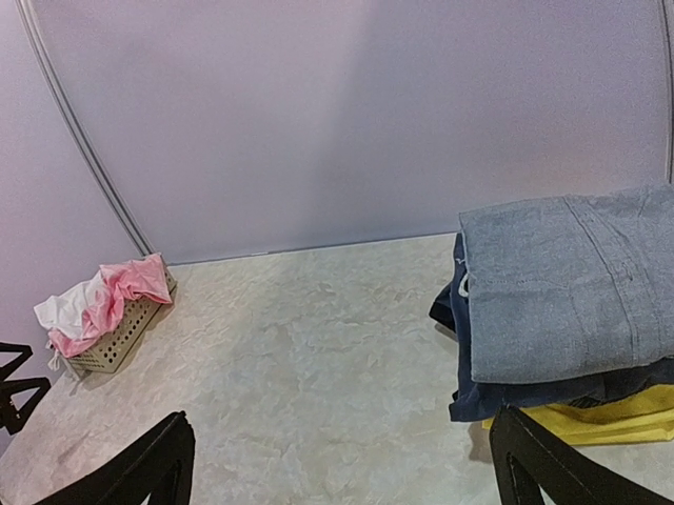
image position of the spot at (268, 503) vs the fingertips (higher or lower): Lower.
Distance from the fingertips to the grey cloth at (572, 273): 0.24 meters.
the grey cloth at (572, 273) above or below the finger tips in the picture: Above.
